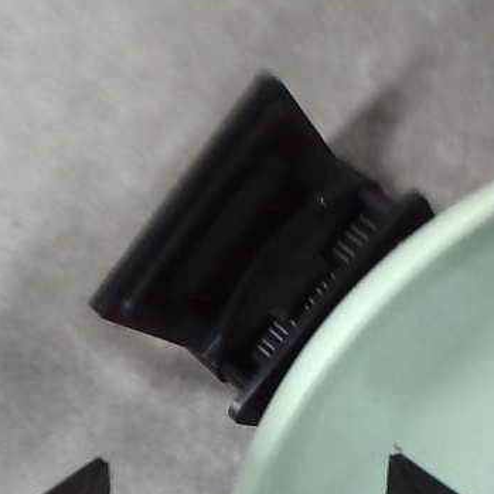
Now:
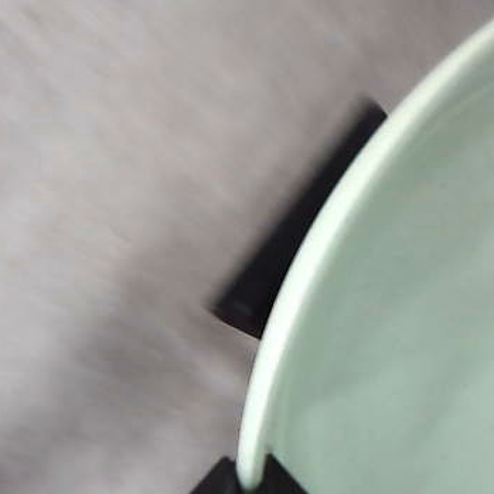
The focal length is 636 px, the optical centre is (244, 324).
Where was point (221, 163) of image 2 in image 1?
[125, 145]
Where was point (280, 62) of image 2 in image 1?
[188, 38]
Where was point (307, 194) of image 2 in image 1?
[198, 169]
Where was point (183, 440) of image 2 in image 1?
[81, 448]
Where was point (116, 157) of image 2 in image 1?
[14, 140]
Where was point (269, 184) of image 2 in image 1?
[176, 168]
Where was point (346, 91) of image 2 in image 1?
[256, 68]
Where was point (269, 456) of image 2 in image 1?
on the gripper
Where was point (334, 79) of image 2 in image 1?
[244, 56]
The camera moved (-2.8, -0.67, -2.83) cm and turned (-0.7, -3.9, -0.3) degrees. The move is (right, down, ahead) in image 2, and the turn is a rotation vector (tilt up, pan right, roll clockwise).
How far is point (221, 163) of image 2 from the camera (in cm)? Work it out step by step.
Same point in image 1: (125, 145)
Lens distortion: small
Without the rotation = (125, 145) rotated by (0.7, 3.9, 0.3) degrees = (170, 138)
Disparity in x = 170 - 221 = -51 px
Pixels from centre = 170 - 244 = -74 px
Depth = (focal length * move right - pixels from centre * move ahead) / disparity = (636 * (-2.8) - (-74) * (-2.83)) / (-51) = (-1780.8 - 209.42) / (-51) = -1990.22 / (-51) = 39.0 cm
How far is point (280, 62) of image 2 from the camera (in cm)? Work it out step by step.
Same point in image 1: (188, 38)
Lens distortion: small
Without the rotation = (188, 38) rotated by (0.7, 3.9, 0.3) degrees = (233, 29)
Disparity in x = 233 - 280 = -47 px
Pixels from centre = 233 - 244 = -11 px
Depth = (focal length * move right - pixels from centre * move ahead) / disparity = (636 * (-2.8) - (-11) * (-2.83)) / (-47) = (-1780.8 - 31.13) / (-47) = -1811.93 / (-47) = 38.6 cm
